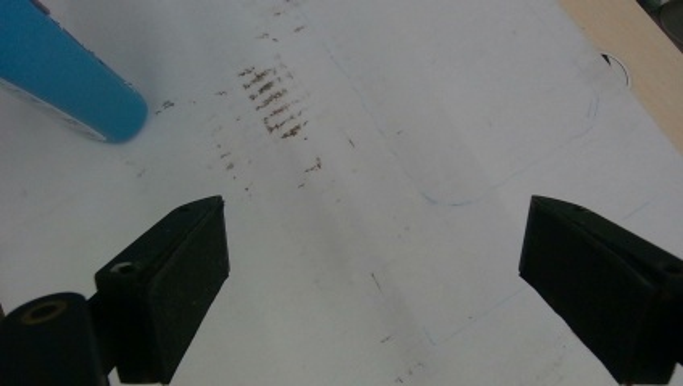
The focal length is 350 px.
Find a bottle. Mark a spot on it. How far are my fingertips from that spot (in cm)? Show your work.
Where the fingertips would meet: at (368, 213), depth ≈ 11.2 cm
Bottle: at (68, 76), depth ≈ 19.4 cm
Ahead = object depth - fingertip depth = 19.4 - 11.2 = 8.2 cm
Right of the fingertips ≈ -16.1 cm
Down from the fingertips ≈ -7.2 cm
Distance = √(ahead² + right² + down²) = √(8.2² + (-16.1)² + (-7.2)²) = 19.4 cm
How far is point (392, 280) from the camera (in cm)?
25.3
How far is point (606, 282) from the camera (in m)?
0.07
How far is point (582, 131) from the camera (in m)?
0.28
